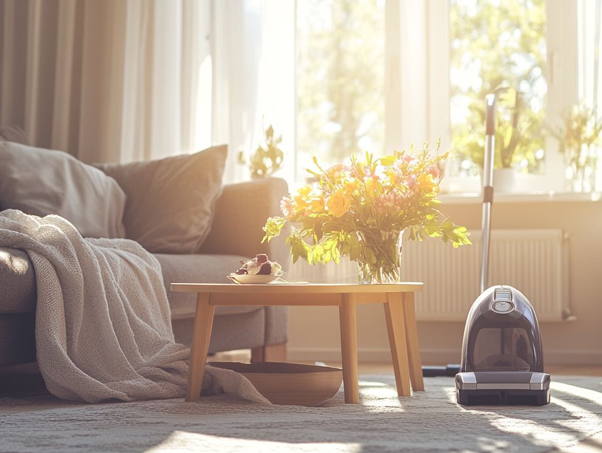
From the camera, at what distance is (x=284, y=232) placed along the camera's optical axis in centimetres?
342

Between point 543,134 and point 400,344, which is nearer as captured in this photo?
point 400,344

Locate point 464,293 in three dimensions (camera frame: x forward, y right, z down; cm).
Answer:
(416, 73, 30)

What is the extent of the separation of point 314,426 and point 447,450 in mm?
388

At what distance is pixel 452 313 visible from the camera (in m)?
4.16

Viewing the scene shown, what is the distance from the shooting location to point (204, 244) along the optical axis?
3645 millimetres

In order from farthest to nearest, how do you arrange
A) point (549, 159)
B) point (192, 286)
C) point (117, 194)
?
1. point (549, 159)
2. point (117, 194)
3. point (192, 286)

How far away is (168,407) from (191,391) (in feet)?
0.47

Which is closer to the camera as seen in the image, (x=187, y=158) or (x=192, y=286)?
(x=192, y=286)

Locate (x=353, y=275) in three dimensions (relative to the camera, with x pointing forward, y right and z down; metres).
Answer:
(4.36, 0.25, 0.23)

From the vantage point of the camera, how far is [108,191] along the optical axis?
3.55 m

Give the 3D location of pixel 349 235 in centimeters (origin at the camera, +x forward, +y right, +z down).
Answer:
(251, 13, 3)

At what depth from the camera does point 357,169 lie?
2542 millimetres

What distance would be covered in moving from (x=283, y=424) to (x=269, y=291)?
1.42ft

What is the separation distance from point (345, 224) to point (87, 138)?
93.8 inches

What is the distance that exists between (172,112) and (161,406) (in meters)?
2.40

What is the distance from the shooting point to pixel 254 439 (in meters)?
1.75

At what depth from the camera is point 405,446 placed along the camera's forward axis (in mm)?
1631

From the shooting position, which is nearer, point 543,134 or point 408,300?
point 408,300

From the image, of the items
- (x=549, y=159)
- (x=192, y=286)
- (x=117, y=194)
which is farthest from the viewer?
(x=549, y=159)

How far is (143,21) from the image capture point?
4531mm

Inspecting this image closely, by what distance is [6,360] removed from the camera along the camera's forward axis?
7.93 ft

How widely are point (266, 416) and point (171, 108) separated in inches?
103
